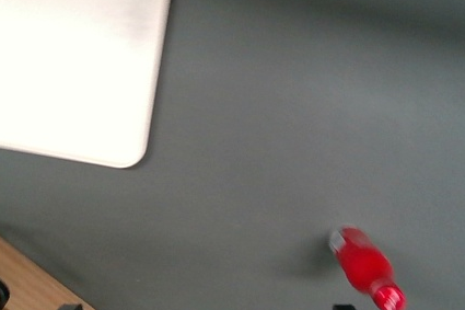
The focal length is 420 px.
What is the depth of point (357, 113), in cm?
57.0
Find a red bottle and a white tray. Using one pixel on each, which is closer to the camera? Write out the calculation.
Red bottle: pixel (365, 270), depth ~ 45.8 cm
White tray: pixel (16, 47), depth ~ 56.8 cm
Compare the depths: 45.8 < 56.8
Answer: red bottle
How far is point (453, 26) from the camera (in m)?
0.551
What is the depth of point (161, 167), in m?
0.587
